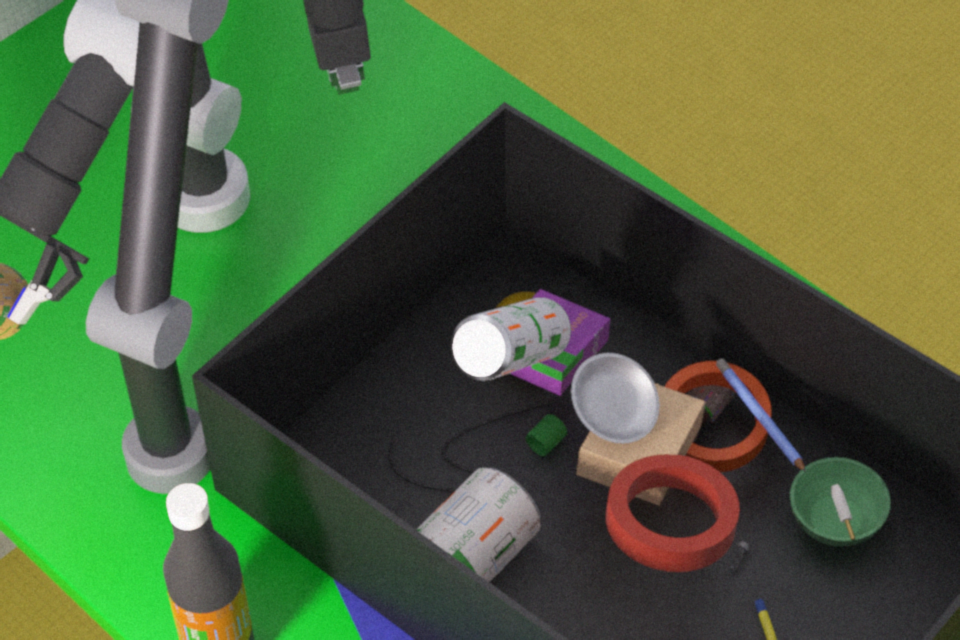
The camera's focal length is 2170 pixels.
The surface at column 653, row 582 sits 6.1 feet from the camera.
The camera's distance to the surface at column 938, row 347 is greater than its distance to the cap at pixel column 546, row 435 by 3.6 feet.
In this photo, of the surface at column 563, row 4 and the bowl at pixel column 615, row 398, the one closer to the camera is the bowl at pixel column 615, row 398.
